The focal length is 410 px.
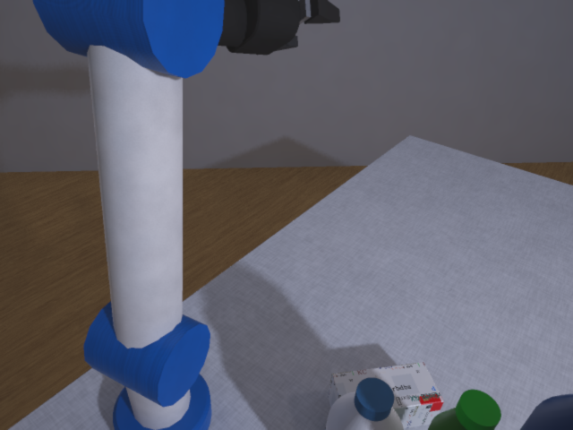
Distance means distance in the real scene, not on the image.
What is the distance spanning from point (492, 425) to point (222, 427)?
286 millimetres

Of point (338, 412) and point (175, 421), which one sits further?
point (175, 421)

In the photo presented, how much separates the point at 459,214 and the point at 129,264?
70.8 cm

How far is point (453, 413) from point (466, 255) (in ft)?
1.469

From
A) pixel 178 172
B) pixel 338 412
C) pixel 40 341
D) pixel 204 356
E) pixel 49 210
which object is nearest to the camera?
pixel 178 172

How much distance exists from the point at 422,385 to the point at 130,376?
31.2 centimetres

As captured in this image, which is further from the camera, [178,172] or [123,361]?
[123,361]

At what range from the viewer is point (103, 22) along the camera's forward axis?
23.4 cm

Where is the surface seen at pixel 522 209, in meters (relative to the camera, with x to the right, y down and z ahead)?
(0.496, -0.012, 0.872)

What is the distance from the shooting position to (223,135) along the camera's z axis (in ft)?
8.411

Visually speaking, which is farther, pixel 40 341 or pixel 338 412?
pixel 40 341

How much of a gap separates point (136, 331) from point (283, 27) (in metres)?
0.351

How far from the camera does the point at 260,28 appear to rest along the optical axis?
17.83 inches

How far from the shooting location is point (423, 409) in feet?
1.494

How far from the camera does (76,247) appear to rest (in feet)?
6.508

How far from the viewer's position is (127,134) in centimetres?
27.1

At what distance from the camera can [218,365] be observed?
0.530m

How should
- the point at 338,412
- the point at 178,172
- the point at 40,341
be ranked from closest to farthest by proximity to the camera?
the point at 178,172 < the point at 338,412 < the point at 40,341

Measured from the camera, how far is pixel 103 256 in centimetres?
194.1

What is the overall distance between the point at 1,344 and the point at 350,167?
82.86 inches

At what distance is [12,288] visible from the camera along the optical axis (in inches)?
68.84

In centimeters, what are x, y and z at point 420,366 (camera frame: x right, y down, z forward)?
(15.7, 17.8, 48.7)

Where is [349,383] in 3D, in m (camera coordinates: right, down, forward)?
(0.071, 0.189, 0.465)
